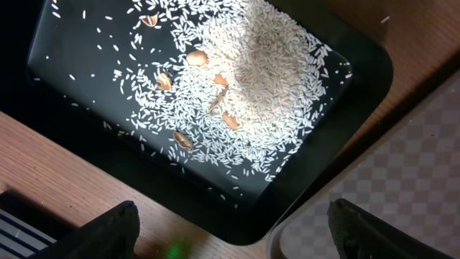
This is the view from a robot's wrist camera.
Input: i need the depth for the black tray at (34, 103)
Give it in metres. Leave out the unit.
Output: 0.201
Input: How far does the black tray at (34, 103) sit to either side of the jaws? Give it in metres. Leave out the unit. Use signs: + is right.
Output: -0.171
